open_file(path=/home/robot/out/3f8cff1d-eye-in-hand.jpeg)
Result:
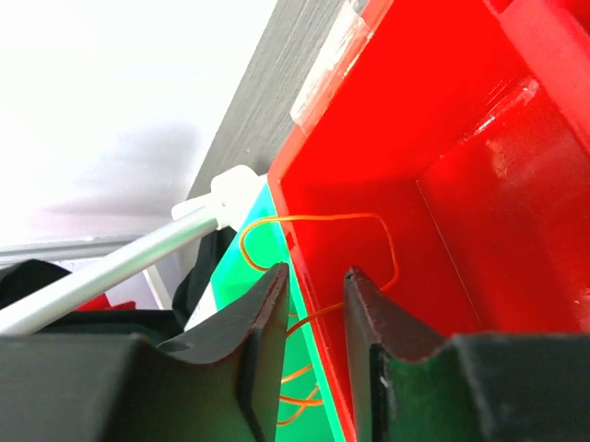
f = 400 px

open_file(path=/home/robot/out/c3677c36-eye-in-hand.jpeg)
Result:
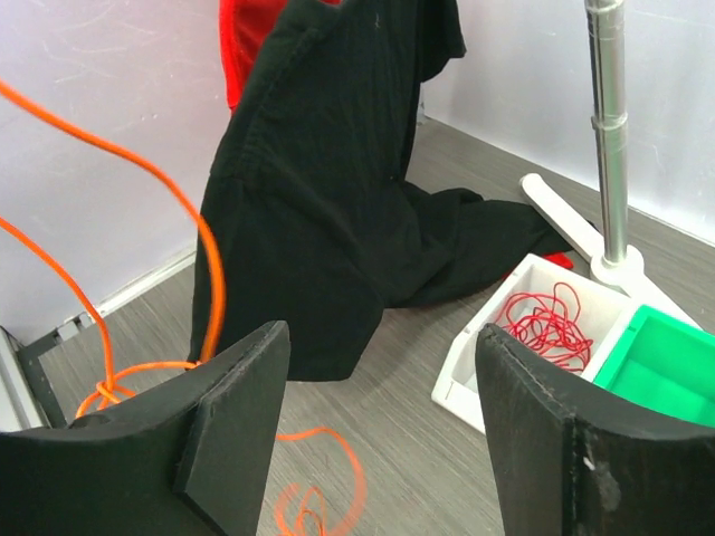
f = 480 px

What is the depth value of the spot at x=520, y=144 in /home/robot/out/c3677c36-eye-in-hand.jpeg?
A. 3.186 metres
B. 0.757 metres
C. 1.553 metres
B.
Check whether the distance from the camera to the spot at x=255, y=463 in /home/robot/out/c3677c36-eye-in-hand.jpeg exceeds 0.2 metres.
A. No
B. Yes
A.
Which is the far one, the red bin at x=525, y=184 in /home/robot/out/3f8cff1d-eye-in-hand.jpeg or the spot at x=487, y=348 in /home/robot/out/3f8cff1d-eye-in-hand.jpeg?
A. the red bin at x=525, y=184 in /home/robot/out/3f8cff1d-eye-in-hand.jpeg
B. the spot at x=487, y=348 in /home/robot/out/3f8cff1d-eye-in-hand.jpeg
A.
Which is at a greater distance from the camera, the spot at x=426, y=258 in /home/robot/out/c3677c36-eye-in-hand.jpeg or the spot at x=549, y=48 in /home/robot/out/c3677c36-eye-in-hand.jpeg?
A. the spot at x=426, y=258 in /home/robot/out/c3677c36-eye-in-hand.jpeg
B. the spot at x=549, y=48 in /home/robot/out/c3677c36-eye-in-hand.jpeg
B.
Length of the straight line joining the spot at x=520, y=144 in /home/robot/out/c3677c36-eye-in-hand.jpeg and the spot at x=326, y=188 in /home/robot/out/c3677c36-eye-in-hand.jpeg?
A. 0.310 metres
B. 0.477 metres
B.
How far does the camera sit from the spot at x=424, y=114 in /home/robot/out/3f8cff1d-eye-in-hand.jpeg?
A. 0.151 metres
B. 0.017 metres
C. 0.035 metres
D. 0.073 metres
A.
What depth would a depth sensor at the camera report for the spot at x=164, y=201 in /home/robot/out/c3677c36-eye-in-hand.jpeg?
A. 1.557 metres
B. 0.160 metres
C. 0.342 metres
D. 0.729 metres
D.
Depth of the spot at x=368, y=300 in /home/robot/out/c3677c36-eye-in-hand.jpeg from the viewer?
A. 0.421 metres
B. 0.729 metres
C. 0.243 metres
A.
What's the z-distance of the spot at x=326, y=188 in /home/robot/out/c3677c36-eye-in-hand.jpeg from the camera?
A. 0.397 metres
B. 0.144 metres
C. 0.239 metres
A.
